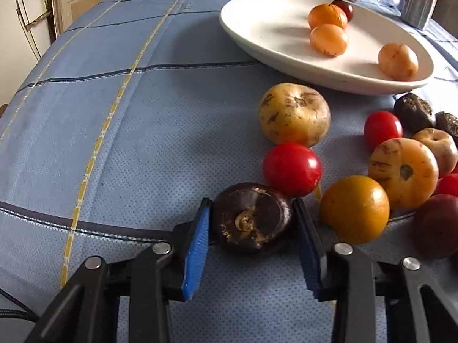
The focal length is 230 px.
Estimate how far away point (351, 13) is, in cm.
27.0
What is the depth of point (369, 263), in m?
0.066
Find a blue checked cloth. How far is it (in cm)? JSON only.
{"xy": [142, 100], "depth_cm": 18.4}
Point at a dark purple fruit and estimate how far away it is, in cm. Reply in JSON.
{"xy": [441, 221], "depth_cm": 9.3}
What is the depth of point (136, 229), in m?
0.118
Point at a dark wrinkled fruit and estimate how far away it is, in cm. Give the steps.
Pixel: (251, 215)
Edge pixels: (212, 213), (289, 225)
Size in pixels = √((289 - 212)² + (225 - 213)²) = 78 px
True size ≈ 3.8 cm
Depth = focal length × true size / size in pixels = 230 × 3.8 / 78 = 11.2 cm
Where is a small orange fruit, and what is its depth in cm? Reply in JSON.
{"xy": [325, 13], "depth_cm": 22.5}
